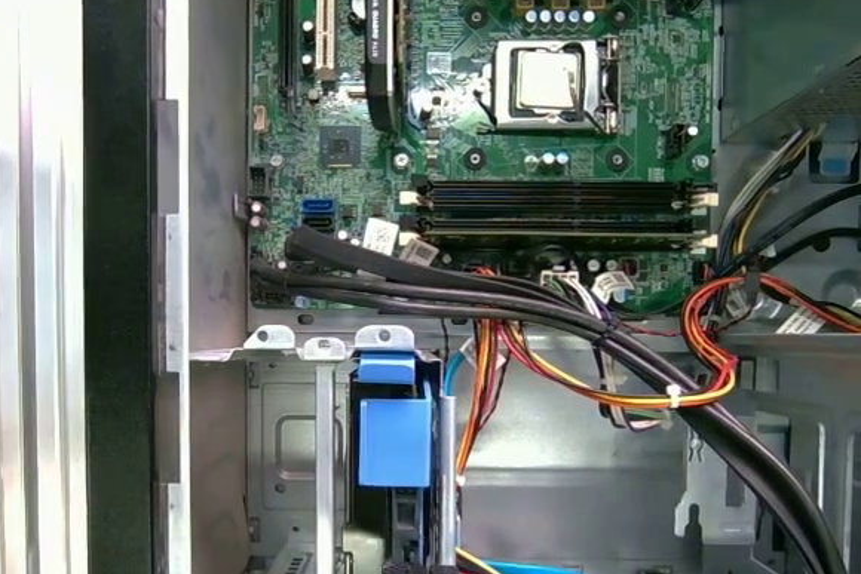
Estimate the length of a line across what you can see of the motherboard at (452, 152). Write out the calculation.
True size ≈ 24.6 cm
Endpoints: (248, 152), (711, 152)
Size in the image = 711 - 248 = 463 px
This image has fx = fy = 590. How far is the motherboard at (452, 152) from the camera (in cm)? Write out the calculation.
Distance = focal length * true size / size in the image = 590 * 24.6 / 463 = 31.3 cm
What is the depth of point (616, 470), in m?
0.329
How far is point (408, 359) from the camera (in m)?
0.173
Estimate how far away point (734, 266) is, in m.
0.293
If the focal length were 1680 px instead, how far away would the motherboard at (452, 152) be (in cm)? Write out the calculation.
Distance = focal length * true size / size in the image = 1680 * 24.6 / 463 = 89.3 cm
